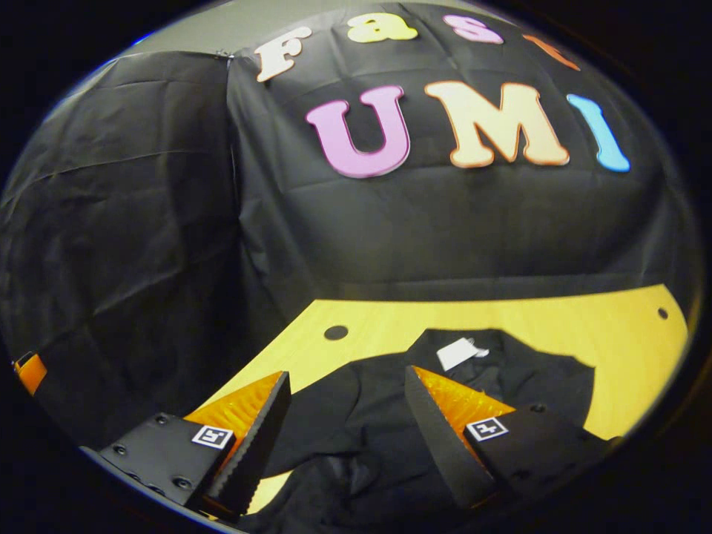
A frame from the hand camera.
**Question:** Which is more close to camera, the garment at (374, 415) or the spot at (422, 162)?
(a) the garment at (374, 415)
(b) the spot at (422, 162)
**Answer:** (a) the garment at (374, 415)

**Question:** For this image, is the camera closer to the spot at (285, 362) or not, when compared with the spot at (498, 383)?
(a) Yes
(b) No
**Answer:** (b) No

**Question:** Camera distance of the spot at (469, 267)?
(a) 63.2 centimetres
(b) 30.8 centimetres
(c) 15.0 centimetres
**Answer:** (a) 63.2 centimetres

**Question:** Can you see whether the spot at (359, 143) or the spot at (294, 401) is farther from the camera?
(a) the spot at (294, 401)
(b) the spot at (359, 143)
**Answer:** (b) the spot at (359, 143)

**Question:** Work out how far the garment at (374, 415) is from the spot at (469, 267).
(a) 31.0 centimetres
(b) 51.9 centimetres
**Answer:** (b) 51.9 centimetres

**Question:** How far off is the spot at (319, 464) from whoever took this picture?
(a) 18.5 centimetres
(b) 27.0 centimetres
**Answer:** (a) 18.5 centimetres

